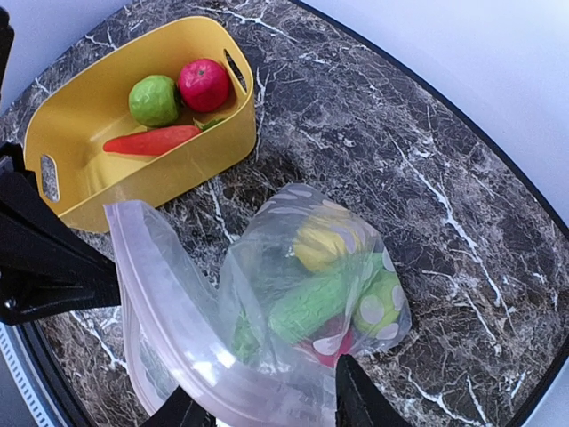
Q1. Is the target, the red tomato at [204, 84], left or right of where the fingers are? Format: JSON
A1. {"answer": "left"}

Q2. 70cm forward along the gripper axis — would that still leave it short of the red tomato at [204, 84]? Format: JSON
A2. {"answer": false}

